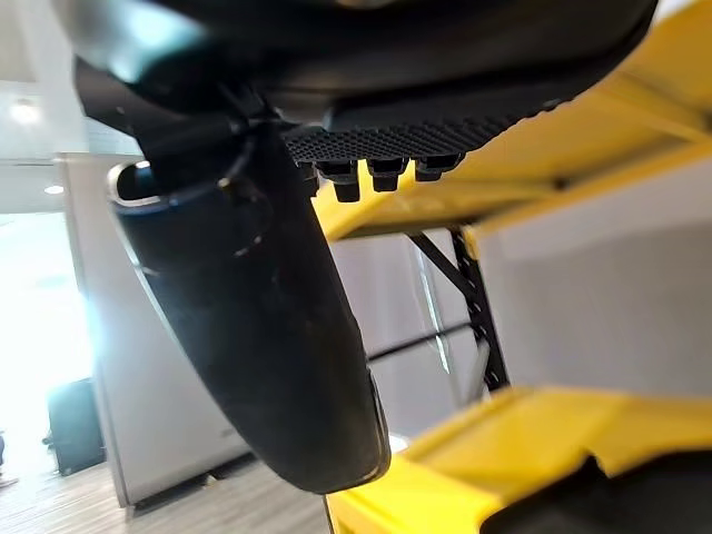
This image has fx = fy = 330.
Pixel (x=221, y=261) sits 5.5 cm from the camera.
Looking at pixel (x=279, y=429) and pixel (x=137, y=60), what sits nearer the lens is pixel (x=137, y=60).
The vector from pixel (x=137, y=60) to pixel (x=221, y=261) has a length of 3.0 cm.
